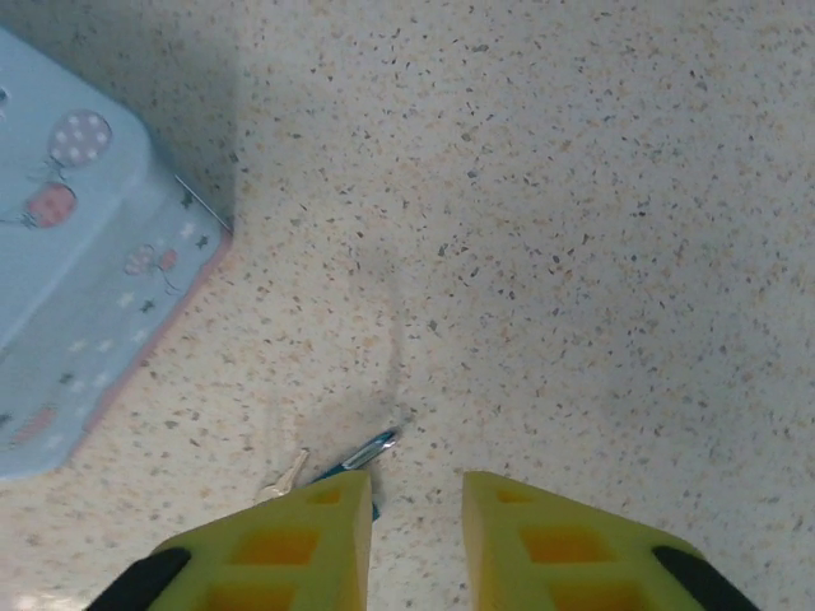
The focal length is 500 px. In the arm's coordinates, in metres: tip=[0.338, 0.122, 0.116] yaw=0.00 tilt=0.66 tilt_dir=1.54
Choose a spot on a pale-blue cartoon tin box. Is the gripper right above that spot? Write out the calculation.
Pale-blue cartoon tin box: at (108, 242)
Spot straight below the gripper: (409, 452)
Error right in the image ≈ -0.082 m
Error up in the image ≈ 0.061 m
Image right, in the arm's axes = (cos(yaw), sin(yaw)) = (cos(0.00), sin(0.00)) = (1.000, 0.000)
Image up, in the arm's axes = (-sin(yaw), cos(yaw)) = (0.000, 1.000)
Move = error right × image right + error up × image up = -0.082 × (1.000, 0.000) + 0.061 × (0.000, 1.000) = (-0.082, 0.061) m
New position = tip + move = (0.338, 0.122) + (-0.082, 0.061) = (0.256, 0.183) m
Length of the move = √((-0.082)² + 0.061²) = 0.102 m
Lined up (within 0.02 m)? 0.102 ≥ 0.02, so no
